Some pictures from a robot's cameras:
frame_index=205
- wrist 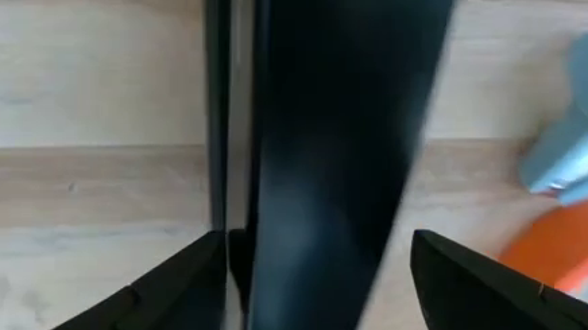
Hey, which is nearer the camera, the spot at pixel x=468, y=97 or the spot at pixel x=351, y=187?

The nearer one is the spot at pixel x=351, y=187.

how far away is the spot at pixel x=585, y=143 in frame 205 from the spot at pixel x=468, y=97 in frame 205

approx 3.6cm

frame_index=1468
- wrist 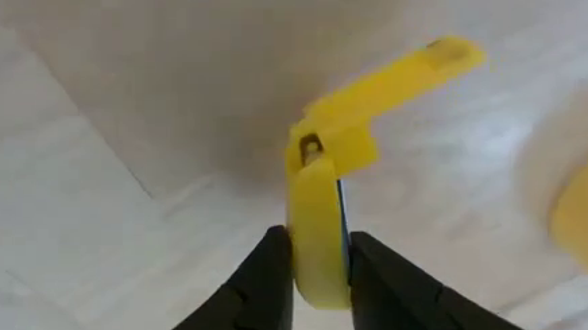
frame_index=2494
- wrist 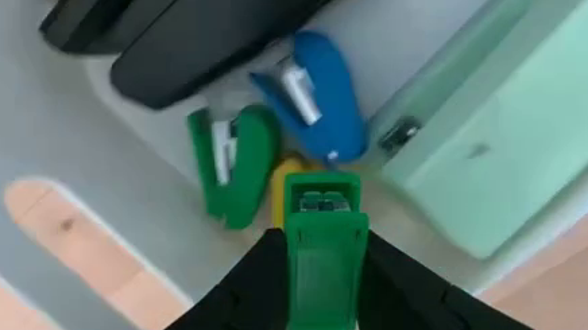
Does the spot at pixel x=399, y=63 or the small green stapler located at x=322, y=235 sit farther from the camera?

That's the spot at pixel x=399, y=63.

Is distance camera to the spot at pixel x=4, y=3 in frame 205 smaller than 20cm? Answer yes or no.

Yes.

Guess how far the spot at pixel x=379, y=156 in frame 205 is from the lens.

It's 7.7cm away.

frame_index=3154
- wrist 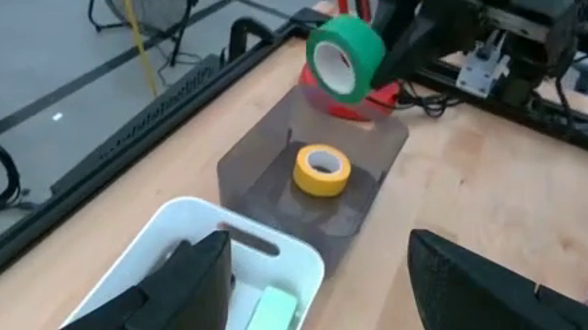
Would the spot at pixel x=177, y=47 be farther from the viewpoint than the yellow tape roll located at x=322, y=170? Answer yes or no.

Yes.

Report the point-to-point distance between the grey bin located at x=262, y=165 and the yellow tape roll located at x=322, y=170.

Just about 6.9cm.

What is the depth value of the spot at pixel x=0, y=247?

It's roughly 36.2cm from the lens.

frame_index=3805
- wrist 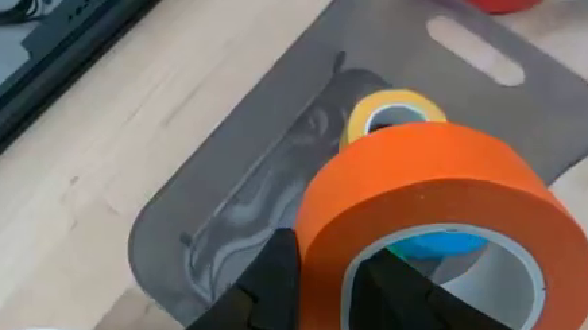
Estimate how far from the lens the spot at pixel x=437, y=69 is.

It's 25.6cm away.

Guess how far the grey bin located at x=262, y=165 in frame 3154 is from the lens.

Roughly 49.2cm.

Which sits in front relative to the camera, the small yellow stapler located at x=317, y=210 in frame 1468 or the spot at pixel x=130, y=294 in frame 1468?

Should be the small yellow stapler located at x=317, y=210 in frame 1468.

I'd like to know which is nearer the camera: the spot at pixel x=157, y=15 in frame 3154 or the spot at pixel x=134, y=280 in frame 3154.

The nearer one is the spot at pixel x=134, y=280 in frame 3154.

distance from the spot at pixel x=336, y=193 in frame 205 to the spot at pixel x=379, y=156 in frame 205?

Close to 1.0cm.

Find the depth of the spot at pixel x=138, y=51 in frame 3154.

It's 218.3cm away.

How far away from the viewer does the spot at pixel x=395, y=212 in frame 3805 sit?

8.3cm.

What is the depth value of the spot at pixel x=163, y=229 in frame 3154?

Its depth is about 35.1cm.

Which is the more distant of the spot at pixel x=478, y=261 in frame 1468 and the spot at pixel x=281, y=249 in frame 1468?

The spot at pixel x=478, y=261 in frame 1468 is the more distant one.

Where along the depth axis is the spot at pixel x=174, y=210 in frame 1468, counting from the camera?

Roughly 10.6cm from the viewpoint.

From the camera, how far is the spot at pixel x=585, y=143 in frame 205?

The spot at pixel x=585, y=143 in frame 205 sits about 12.9cm away.

